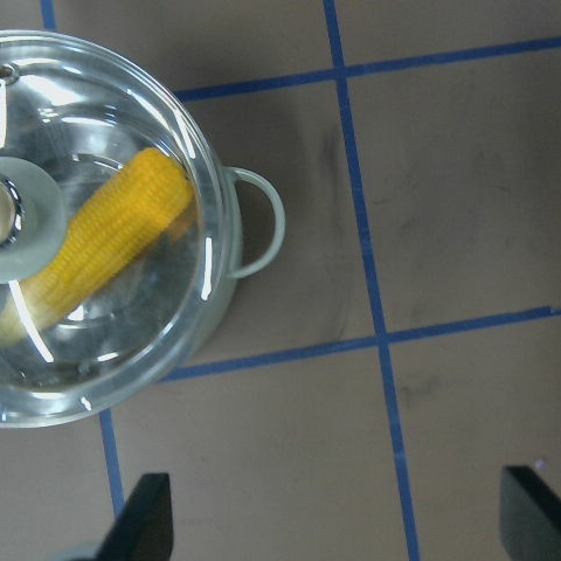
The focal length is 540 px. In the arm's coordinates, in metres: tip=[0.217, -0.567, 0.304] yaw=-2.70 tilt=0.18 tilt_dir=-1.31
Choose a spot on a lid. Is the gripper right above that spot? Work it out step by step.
Lid: pixel (29, 203)
Where the gripper would land: (295, 379)
Offset right in the image ≈ -0.145 m
Offset up in the image ≈ 0.110 m
Image right, in the arm's axes = (cos(yaw), sin(yaw)) = (cos(-2.70), sin(-2.70)) = (-0.904, -0.427)
Image up, in the arm's axes = (-sin(yaw), cos(yaw)) = (0.427, -0.904)
Move = offset right · image right + offset up · image up = -0.145 · (-0.904, -0.427) + 0.110 · (0.427, -0.904) = (0.178, -0.038) m
Target = tip + move = (0.217, -0.567) + (0.178, -0.038) = (0.395, -0.605) m
Distance to move = √(0.178² + (-0.038)²) = 0.182 m
Lined up (within 0.02 m)? 0.182 ≥ 0.02, so no
